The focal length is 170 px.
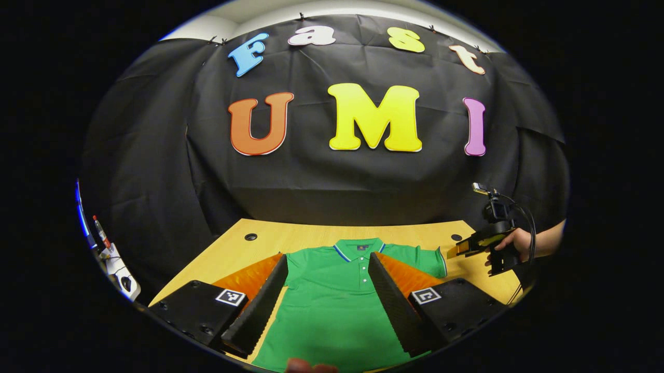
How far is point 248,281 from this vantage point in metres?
0.087

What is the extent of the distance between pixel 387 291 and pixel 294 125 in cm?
60.0

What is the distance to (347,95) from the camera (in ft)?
1.629

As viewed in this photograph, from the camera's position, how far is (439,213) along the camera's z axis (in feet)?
1.952

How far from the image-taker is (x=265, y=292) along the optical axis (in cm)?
7.9

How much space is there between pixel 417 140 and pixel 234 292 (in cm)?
63.3

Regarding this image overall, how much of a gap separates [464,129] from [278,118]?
0.727 m

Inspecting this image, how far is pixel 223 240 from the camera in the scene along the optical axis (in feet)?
1.700

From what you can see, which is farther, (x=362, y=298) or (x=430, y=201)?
(x=430, y=201)

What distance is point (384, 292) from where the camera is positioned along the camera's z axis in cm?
9.4

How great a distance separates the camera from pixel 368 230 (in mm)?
608

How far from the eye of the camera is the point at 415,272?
0.098 metres

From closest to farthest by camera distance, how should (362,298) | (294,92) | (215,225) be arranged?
(362,298) → (294,92) → (215,225)

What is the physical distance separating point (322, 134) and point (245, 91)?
0.430 metres

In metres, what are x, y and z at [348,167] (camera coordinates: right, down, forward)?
(0.062, -0.085, 0.568)

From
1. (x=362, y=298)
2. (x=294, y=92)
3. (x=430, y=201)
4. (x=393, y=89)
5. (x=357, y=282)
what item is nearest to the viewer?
(x=362, y=298)

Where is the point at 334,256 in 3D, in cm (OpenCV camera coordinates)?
(1.1, 23.1, 46.3)

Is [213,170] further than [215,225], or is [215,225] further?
[215,225]

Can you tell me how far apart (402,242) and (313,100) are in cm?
65.7

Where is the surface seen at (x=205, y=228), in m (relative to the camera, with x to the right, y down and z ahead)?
(-0.611, 0.219, 0.618)

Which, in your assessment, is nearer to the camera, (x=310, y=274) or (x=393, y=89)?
(x=310, y=274)

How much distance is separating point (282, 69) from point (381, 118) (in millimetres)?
475

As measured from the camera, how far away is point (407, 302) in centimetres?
6.4
